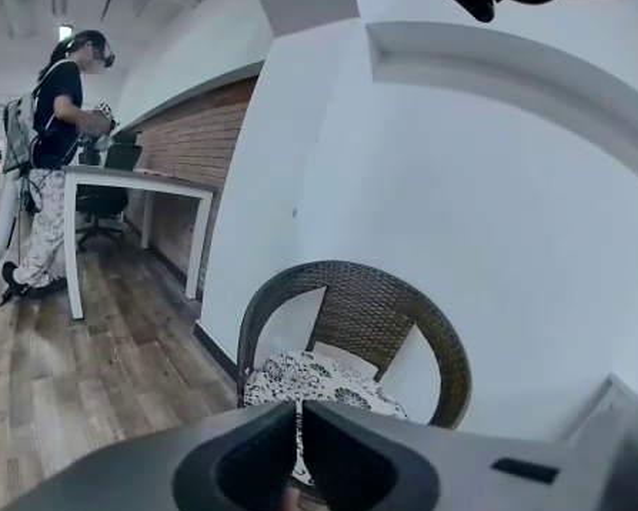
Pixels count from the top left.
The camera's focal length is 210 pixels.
[request] Is point [436, 280] nearer the camera than point [94, 259] is? Answer in JSON.
[reply] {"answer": true}
[request] What's the camera depth reading for the cushion at [320, 378] in centimetres? Answer in JSON.
[reply] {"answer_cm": 50.2}
[request] So which is further, point [156, 313] or the desk at [143, 183]? Answer in JSON.
[reply] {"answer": "point [156, 313]"}
[request] Calculate the distance from the desk at [143, 183] to the cushion at [320, 378]. [centimetres] Answer in JSON.
[reply] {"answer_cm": 114.1}
[request] Depth estimate for point [383, 217], please. [centimetres] Answer in JSON.
[reply] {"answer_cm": 70.8}
[request] Which is the more faraway one, point [466, 173] or point [156, 341]? Answer in JSON.
[reply] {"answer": "point [156, 341]"}
